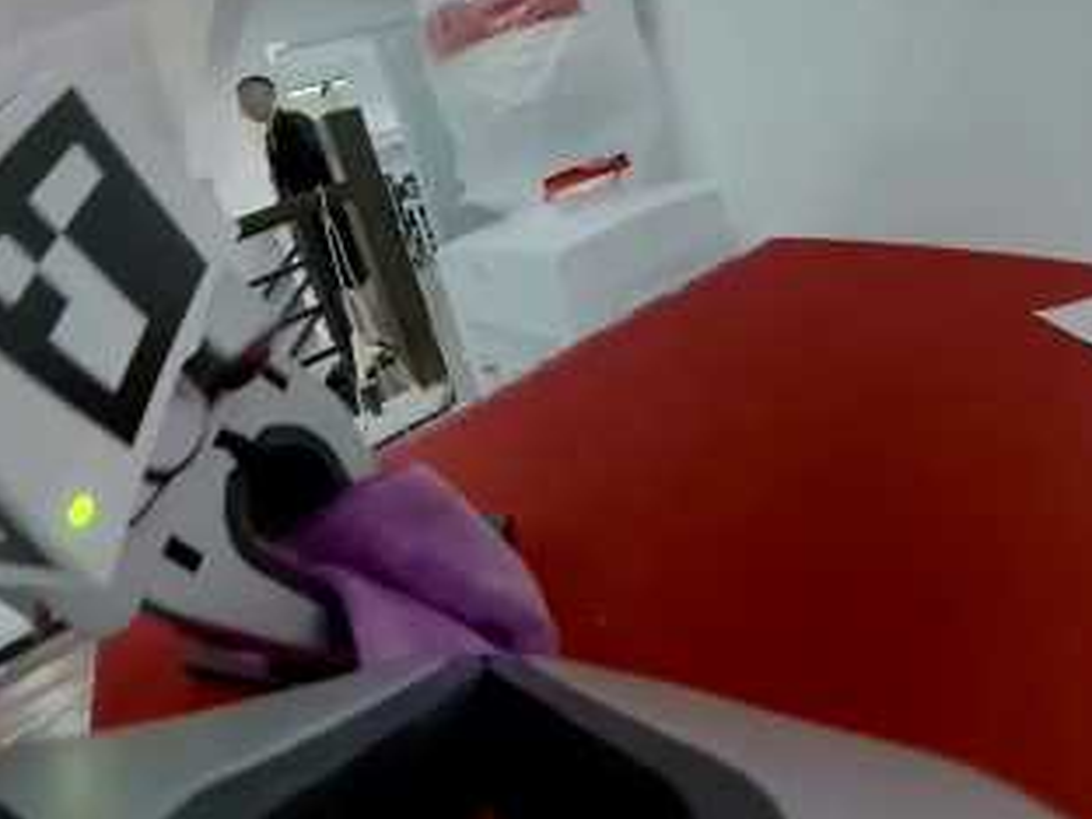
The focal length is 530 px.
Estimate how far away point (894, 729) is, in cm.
13.0
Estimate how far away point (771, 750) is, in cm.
6.1
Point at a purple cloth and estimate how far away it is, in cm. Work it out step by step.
Pixel: (421, 572)
Edges: (353, 632), (498, 539)
Span in pixels = √((498 − 353)² + (632 − 539)²) = 172 px
Actual span ≈ 5.6 cm
Depth = focal length × actual span / span in pixels = 530 × 5.6 / 172 = 17.3 cm
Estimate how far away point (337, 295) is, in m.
2.164
